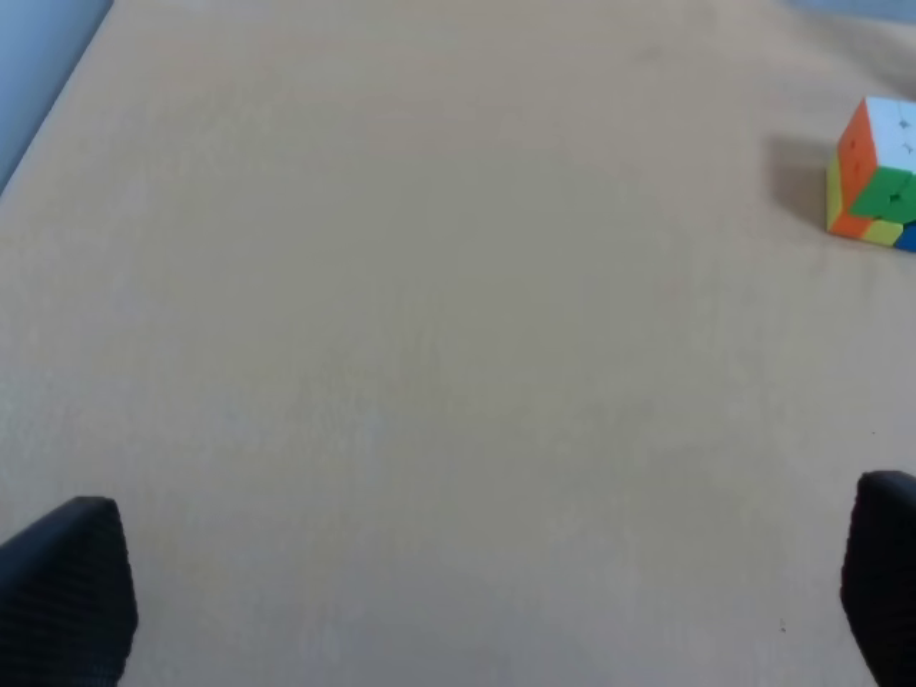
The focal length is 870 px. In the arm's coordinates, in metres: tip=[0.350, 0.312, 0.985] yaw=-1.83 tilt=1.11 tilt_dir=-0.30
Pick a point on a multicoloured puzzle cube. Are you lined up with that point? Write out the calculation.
Multicoloured puzzle cube: pixel (876, 175)
Going straight down, the gripper lands: below the picture
Error right in the picture ≈ 0.226 m
Error up in the picture ≈ 0.292 m
Picture right, in the arm's axes = (cos(yaw), sin(yaw)) = (cos(-1.83), sin(-1.83)) = (-0.256, -0.967)
Picture up, in the arm's axes = (-sin(yaw), cos(yaw)) = (0.967, -0.256)
Move = error right × picture right + error up × picture up = 0.226 × (-0.256, -0.967) + 0.292 × (0.967, -0.256) = (0.225, -0.293) m
New position = tip + move = (0.350, 0.312) + (0.225, -0.293) = (0.575, 0.019) m
Length of the move = √(0.225² + (-0.293)²) = 0.369 m
Lined up (within 0.02 m)? 0.369 ≥ 0.02, so no
